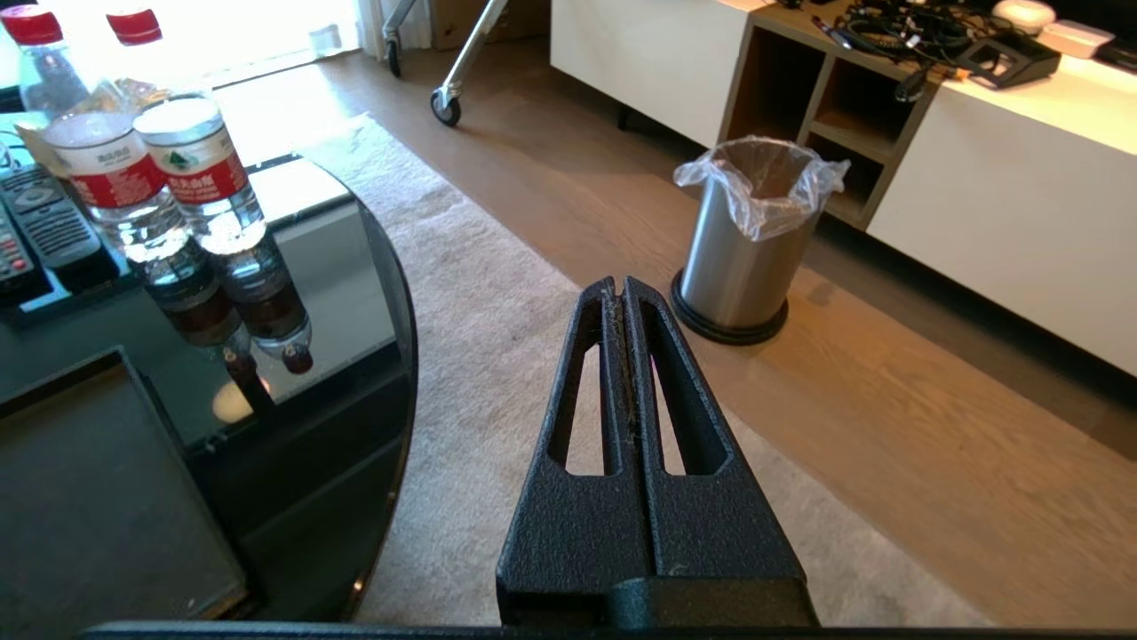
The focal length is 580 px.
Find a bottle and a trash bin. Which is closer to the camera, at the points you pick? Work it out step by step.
Bottle: at (179, 123), depth ≈ 46.1 cm
Trash bin: at (767, 180), depth ≈ 103.4 cm
Compare the depths: 46.1 < 103.4
Closer: bottle
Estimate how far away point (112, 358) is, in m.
0.444
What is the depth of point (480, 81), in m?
1.792
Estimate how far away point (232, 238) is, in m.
0.534
